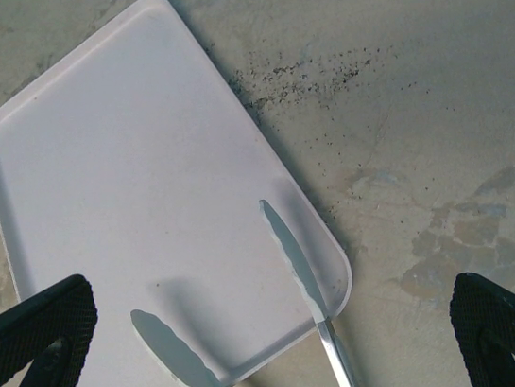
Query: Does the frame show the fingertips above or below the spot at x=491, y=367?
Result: above
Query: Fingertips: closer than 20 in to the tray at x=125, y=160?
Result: yes
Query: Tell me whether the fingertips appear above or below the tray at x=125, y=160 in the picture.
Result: below
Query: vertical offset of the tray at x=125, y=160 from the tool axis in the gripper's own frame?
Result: 3.5 in down
